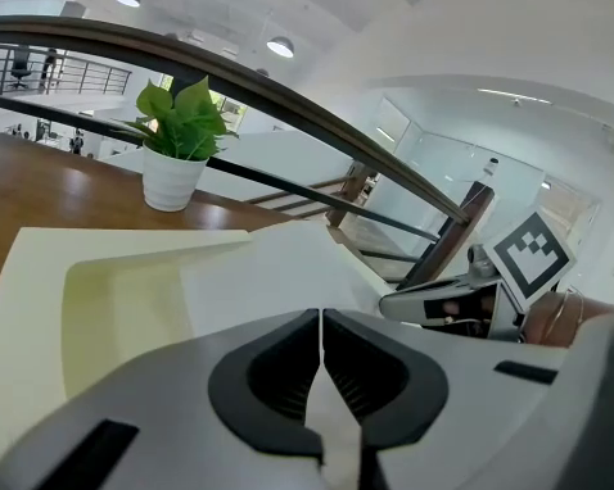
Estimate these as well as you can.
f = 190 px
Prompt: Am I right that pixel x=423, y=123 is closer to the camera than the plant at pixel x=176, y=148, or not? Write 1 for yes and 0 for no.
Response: 0

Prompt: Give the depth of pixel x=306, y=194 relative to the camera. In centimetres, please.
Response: 58.3

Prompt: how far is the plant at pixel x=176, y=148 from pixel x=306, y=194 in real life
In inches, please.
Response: 15.4

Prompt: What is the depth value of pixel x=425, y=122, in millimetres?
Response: 3027

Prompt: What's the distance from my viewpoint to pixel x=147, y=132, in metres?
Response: 0.210

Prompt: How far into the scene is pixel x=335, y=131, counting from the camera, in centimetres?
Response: 46.1

